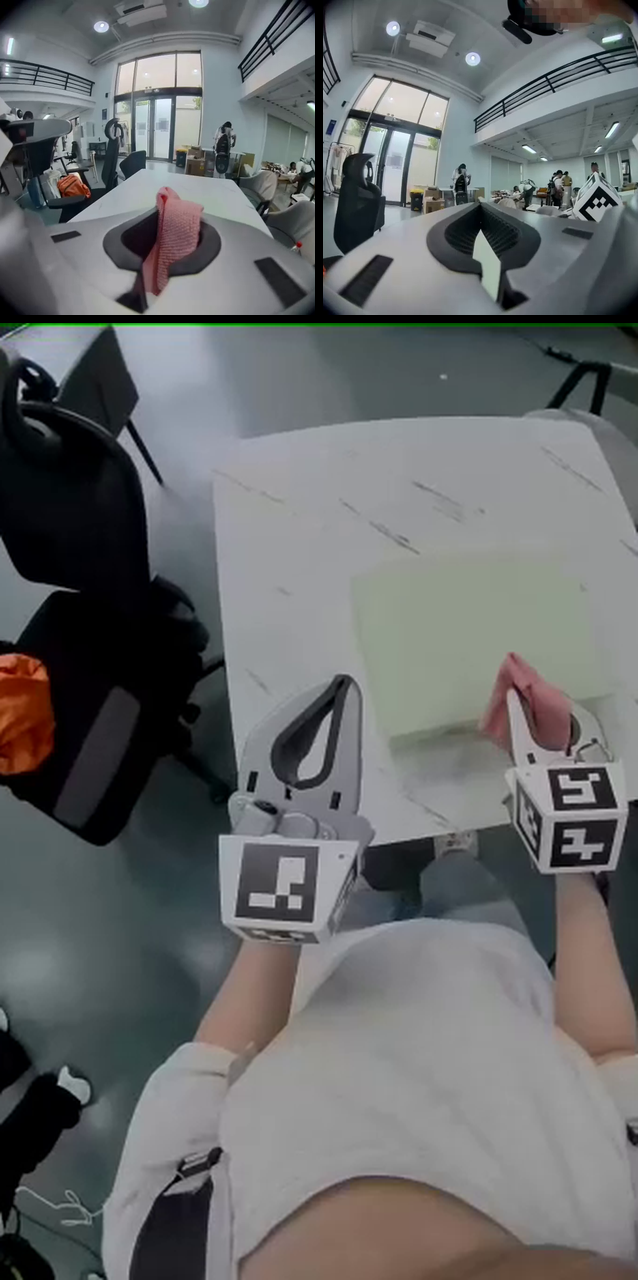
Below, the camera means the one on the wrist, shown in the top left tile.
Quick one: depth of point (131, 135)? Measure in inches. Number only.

142.7

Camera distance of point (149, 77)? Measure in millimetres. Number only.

3018

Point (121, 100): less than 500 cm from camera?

yep

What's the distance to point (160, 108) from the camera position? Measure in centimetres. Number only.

321.2

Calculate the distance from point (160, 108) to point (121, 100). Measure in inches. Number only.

68.2

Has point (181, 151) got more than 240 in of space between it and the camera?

nope

